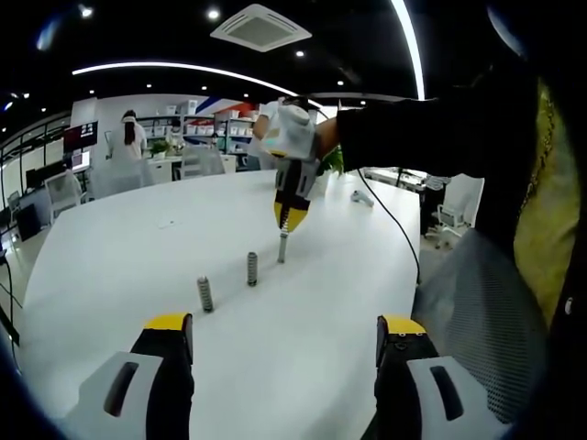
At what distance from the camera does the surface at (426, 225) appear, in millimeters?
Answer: 2517 mm
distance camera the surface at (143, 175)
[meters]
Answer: 0.971 m
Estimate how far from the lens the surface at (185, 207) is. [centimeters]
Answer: 60.0 cm
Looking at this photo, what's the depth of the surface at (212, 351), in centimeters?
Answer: 18.3 cm
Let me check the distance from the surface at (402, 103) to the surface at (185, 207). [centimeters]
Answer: 67.2 cm
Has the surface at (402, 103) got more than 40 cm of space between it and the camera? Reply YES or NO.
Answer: NO
